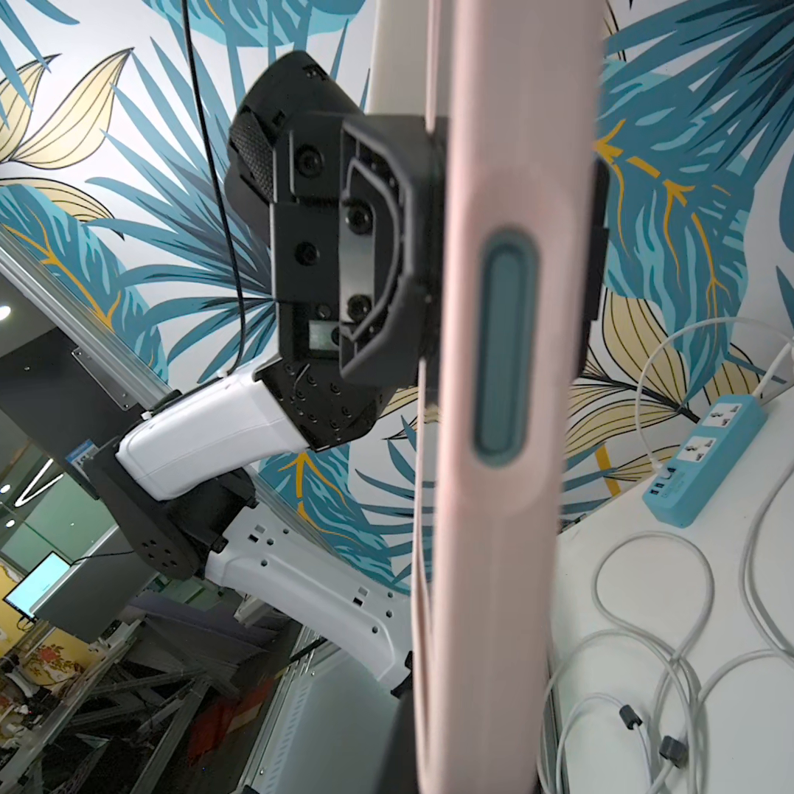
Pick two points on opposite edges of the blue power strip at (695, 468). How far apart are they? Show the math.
Actual size ≈ 16.7 cm
Opposite edges: (658, 520), (748, 396)
Size in the image = √((748 - 658)² + (520 - 396)²) = 153 px
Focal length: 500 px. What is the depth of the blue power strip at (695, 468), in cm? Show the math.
Distance = focal length · actual size / size in the image = 500 · 16.7 / 153 = 54.6 cm
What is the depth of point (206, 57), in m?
0.546
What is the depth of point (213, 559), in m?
0.410
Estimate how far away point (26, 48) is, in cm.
56.6
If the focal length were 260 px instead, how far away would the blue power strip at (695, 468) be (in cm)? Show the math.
Distance = focal length · actual size / size in the image = 260 · 16.7 / 153 = 28.4 cm
